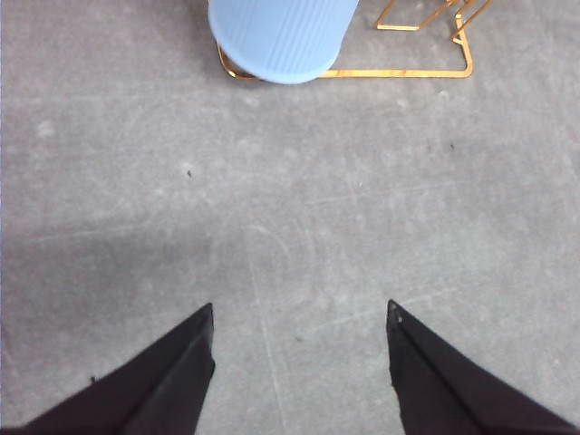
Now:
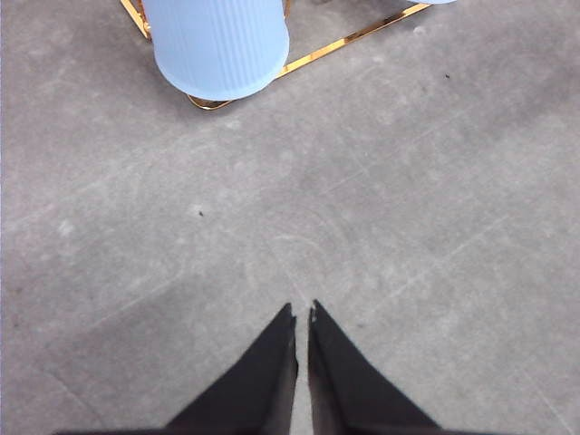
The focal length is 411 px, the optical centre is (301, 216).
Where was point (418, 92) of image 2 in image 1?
[423, 149]
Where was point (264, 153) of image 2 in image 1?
[270, 142]
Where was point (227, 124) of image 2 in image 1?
[247, 99]
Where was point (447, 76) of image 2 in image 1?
[451, 146]
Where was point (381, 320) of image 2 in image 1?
[318, 340]
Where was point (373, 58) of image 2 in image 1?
[398, 100]
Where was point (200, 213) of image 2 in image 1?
[189, 173]
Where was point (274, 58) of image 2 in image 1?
[322, 60]
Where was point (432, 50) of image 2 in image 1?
[448, 117]
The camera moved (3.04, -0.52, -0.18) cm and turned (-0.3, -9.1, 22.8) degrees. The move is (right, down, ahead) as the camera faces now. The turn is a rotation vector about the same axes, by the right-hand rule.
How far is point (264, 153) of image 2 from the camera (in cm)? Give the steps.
In image 1: (270, 142)
Lens distortion: small
With the camera's turn undone = (270, 142) rotated by (0.3, 9.1, -22.8) degrees = (307, 145)
Shift in x = 307 - 264 = 43 px
Pixels from centre = 307 - 301 = 6 px
Depth = (focal length · move right - pixels from centre · move ahead) / shift = (411 · 3.04 - 6 · (-0.18)) / 43 = (1249.44 - (-1.08)) / 43 = 1250.52 / 43 = 29.1 cm
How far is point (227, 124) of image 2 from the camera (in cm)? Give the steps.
In image 1: (247, 99)
Lens distortion: small
With the camera's turn undone = (247, 99) rotated by (0.3, 9.1, -22.8) degrees = (270, 116)
Shift in x = 270 - 227 = 43 px
Pixels from centre = 270 - 301 = -31 px
Depth = (focal length · move right - pixels from centre · move ahead) / shift = (411 · 3.04 - (-31) · (-0.18)) / 43 = (1249.44 - 5.58) / 43 = 1243.86 / 43 = 28.9 cm
